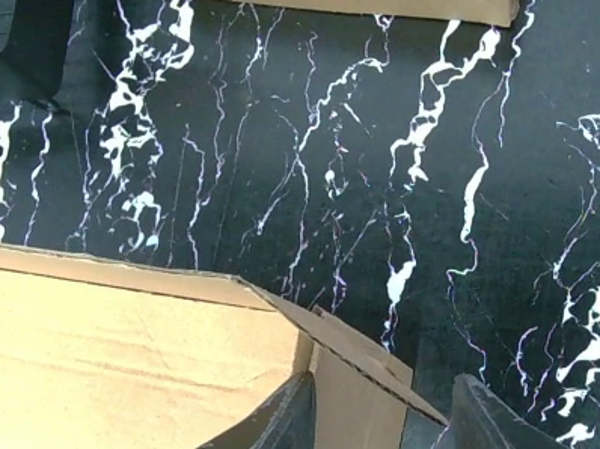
lateral gap to the made-up cardboard box at (76, 363) = 0.099 m left
